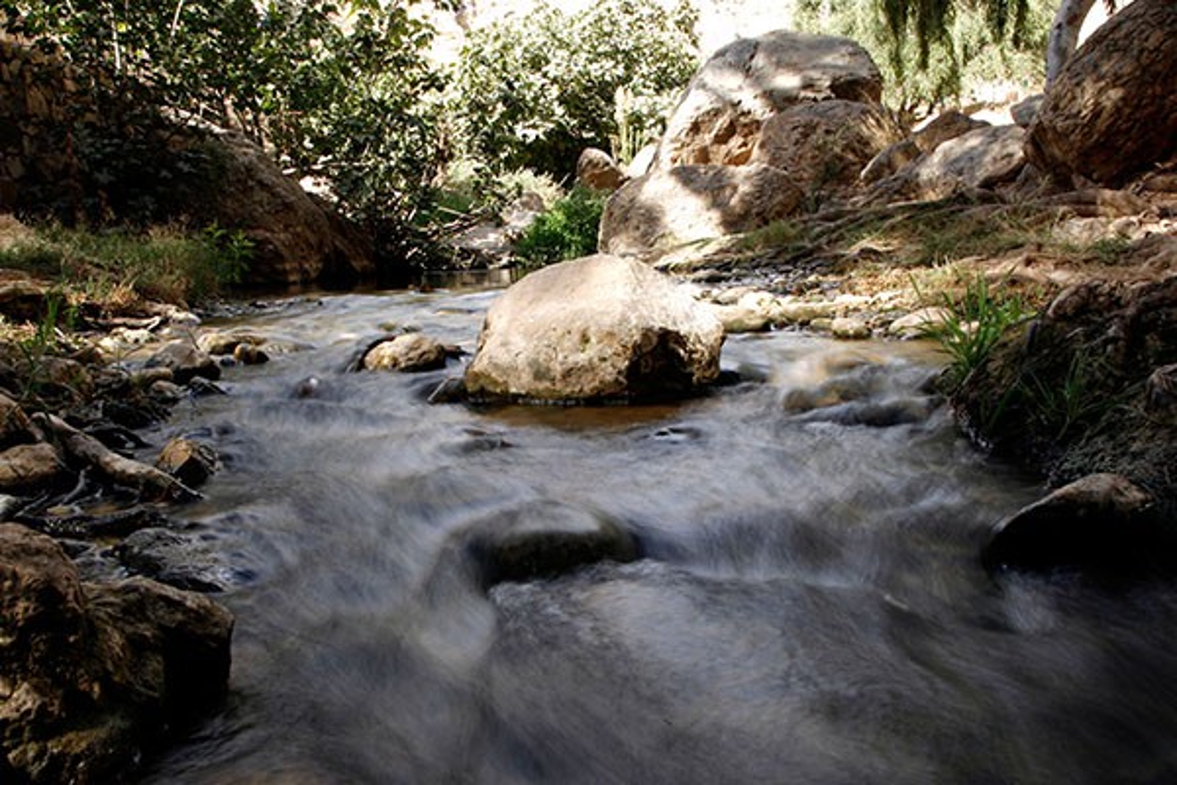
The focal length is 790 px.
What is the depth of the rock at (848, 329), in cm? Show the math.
Opposite edges: (829, 329), (871, 329)
True size ≈ 27.2 cm
Apparent size = 871 - 829 = 42 px
Distance from the camera = focal length · true size / apparent size = 790 · 27.2 / 42 = 511.6 cm
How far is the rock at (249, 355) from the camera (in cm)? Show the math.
Opposite edges: (233, 355), (268, 355)
True size ≈ 23.2 cm
Apparent size = 268 - 233 = 35 px
Distance from the camera = focal length · true size / apparent size = 790 · 23.2 / 35 = 523.7 cm
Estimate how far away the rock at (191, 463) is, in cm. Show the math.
Opposite edges: (164, 445), (212, 475)
True size ≈ 20.2 cm
Apparent size = √((212 - 164)² + (475 - 445)²) = 57 px
Distance from the camera = focal length · true size / apparent size = 790 · 20.2 / 57 = 280.0 cm
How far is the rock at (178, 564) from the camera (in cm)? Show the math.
Opposite edges: (115, 545), (240, 581)
True size ≈ 34.9 cm
Apparent size = √((240 - 115)² + (581 - 545)²) = 130 px
Distance from the camera = focal length · true size / apparent size = 790 · 34.9 / 130 = 212.1 cm
